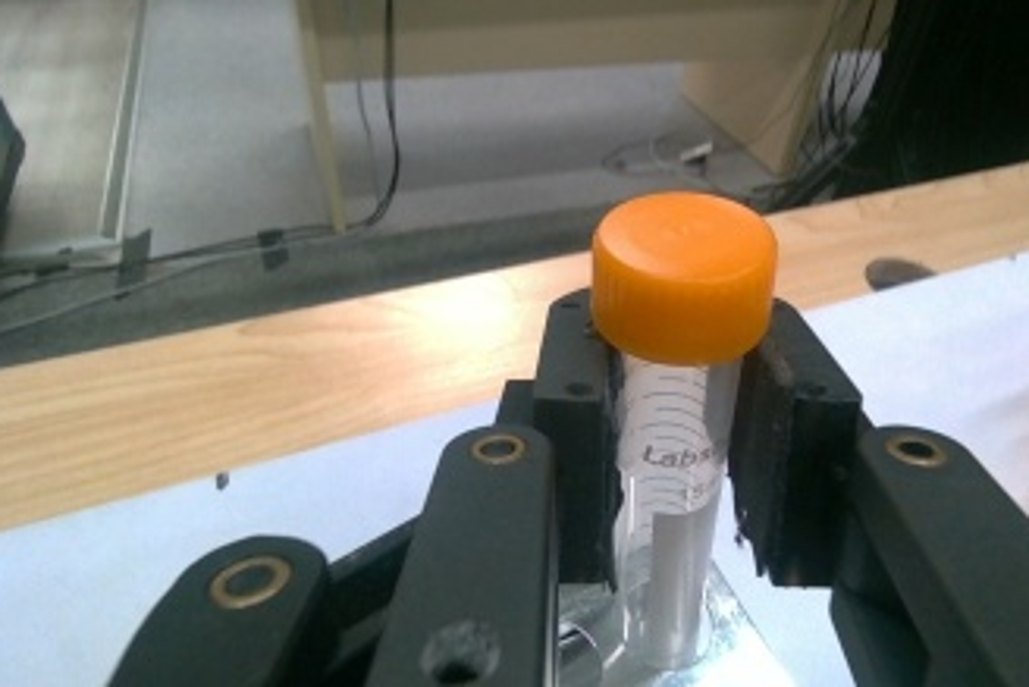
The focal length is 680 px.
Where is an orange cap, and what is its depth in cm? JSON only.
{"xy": [682, 246], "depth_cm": 8.7}
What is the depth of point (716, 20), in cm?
152.8
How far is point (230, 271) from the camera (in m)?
1.366
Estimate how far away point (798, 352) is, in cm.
8.8
